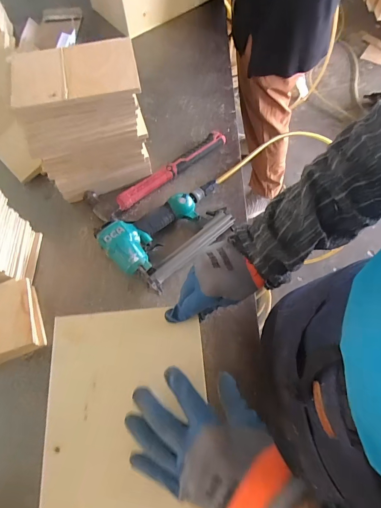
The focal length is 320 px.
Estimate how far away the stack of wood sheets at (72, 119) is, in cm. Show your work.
Opposite edges: (56, 48), (79, 201)
Real size ≈ 28.4 cm
Size in pixels = √((79 - 56)² + (201 - 48)²) = 155 px
Depth = focal length · real size / size in pixels = 320 · 28.4 / 155 = 58.6 cm
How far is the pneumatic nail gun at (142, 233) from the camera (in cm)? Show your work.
Opposite edges: (119, 268), (231, 215)
Real size ≈ 23.7 cm
Size in pixels = √((231 - 119)² + (268 - 215)²) = 124 px
Depth = focal length · real size / size in pixels = 320 · 23.7 / 124 = 61.2 cm
